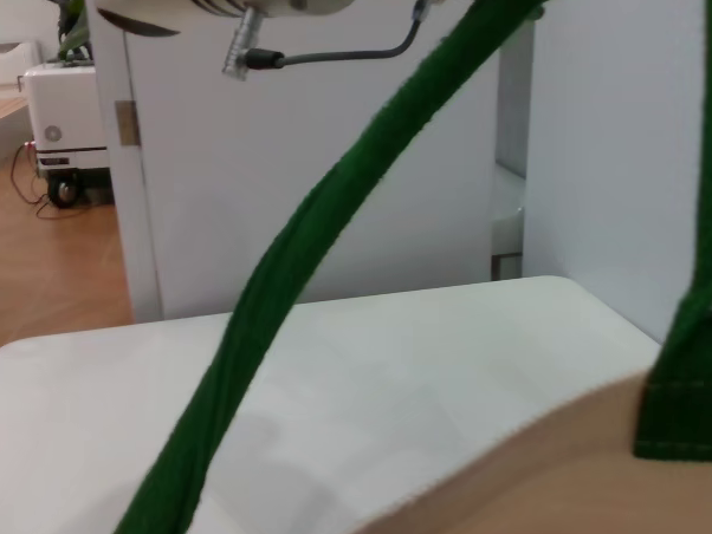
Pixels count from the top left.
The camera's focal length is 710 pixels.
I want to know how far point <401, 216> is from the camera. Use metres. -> 0.822 metres
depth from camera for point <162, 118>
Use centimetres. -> 71.0 centimetres
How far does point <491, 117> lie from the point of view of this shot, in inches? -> 31.7 inches
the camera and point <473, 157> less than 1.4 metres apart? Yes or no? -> yes
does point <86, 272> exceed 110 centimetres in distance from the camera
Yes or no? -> yes
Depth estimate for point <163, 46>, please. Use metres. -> 0.687 metres
